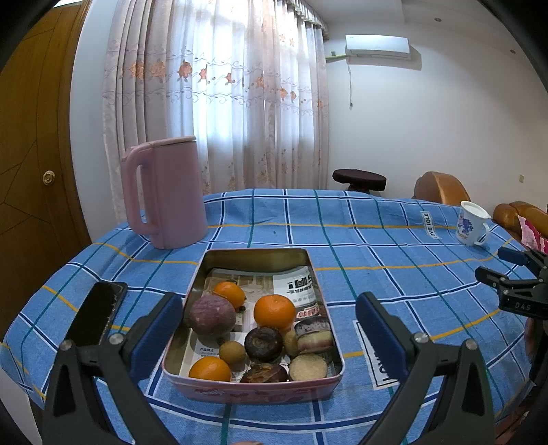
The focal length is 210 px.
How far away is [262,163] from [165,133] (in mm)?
764

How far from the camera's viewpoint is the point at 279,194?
50.8 cm

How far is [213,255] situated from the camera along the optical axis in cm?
30.4

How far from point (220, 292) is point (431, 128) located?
278.1cm

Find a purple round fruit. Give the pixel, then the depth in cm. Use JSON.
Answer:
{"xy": [212, 317], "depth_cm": 18.9}

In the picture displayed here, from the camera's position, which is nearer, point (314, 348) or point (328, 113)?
point (314, 348)

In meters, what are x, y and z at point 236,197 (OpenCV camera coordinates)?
(-0.079, -0.091, 0.511)

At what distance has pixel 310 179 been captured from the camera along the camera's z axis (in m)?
2.222

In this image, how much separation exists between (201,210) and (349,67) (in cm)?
277.2

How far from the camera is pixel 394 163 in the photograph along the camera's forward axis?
2.125 meters

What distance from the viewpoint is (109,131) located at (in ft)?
1.957

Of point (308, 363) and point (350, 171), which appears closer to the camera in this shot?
point (308, 363)

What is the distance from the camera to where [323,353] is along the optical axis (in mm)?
157

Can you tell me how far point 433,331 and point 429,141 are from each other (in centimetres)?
261.3

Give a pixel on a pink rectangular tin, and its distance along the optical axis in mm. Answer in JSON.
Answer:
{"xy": [253, 389], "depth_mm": 124}

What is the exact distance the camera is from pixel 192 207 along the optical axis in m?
0.399

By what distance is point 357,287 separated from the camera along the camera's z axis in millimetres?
283

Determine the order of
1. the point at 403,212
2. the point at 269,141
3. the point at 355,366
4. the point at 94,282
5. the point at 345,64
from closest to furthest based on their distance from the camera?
the point at 355,366
the point at 94,282
the point at 403,212
the point at 269,141
the point at 345,64

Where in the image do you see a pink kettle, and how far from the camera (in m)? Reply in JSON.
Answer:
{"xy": [164, 192], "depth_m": 0.349}

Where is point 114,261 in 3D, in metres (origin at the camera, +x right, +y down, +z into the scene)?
(-0.293, 0.051, 0.319)

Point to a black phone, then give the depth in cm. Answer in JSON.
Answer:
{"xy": [98, 313], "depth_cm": 21.0}
